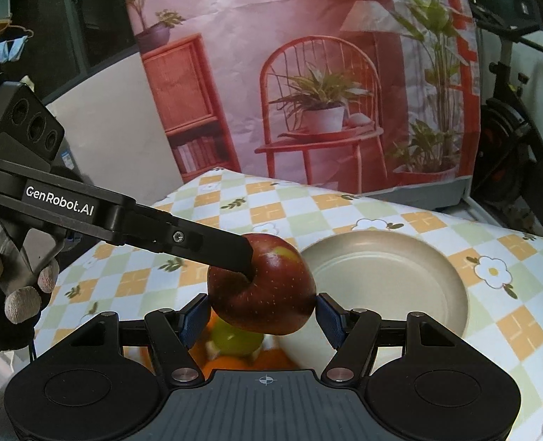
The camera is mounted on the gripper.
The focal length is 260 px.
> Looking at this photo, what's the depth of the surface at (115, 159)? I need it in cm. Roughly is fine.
Depth: 113cm.
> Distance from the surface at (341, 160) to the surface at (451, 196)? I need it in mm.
Just about 627mm.
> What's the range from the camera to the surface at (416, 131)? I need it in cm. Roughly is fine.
Somewhere near 86cm.
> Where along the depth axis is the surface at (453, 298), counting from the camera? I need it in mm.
The depth is 206mm.
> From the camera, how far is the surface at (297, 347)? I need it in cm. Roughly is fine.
That's 21cm.
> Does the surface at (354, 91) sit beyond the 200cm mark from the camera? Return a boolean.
false
